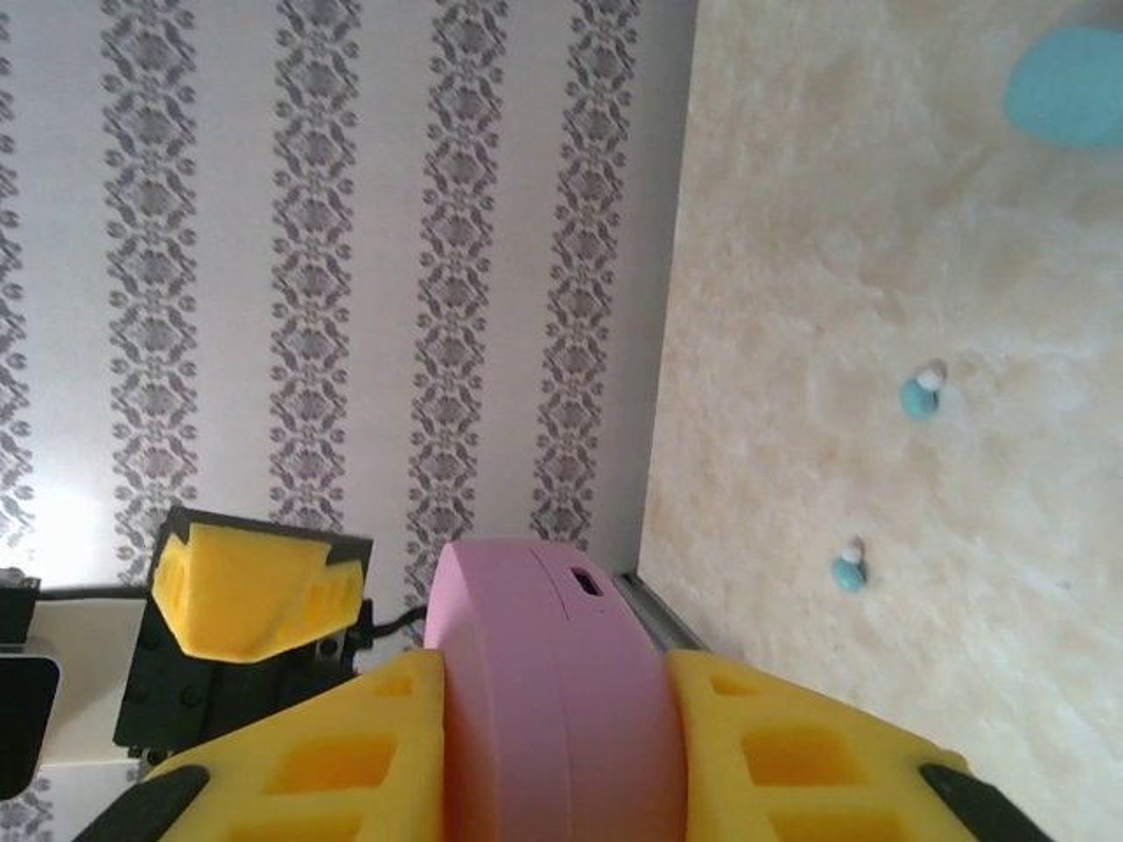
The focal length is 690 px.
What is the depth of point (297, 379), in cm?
66.9
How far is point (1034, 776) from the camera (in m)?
0.303
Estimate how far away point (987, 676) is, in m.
0.326
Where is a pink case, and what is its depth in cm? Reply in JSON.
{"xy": [564, 732], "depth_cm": 7.3}
